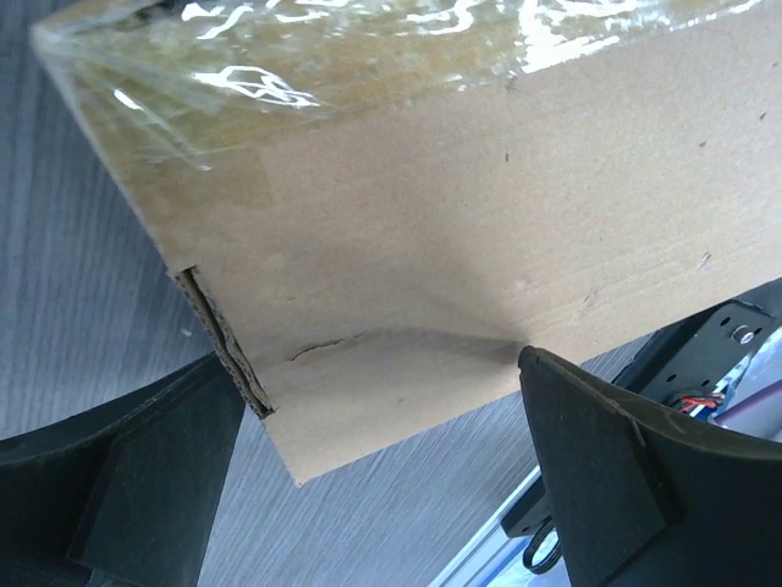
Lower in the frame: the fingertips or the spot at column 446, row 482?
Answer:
the spot at column 446, row 482
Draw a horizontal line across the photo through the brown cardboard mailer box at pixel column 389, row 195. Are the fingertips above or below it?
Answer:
below
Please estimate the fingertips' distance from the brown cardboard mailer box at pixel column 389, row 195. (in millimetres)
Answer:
around 63 millimetres
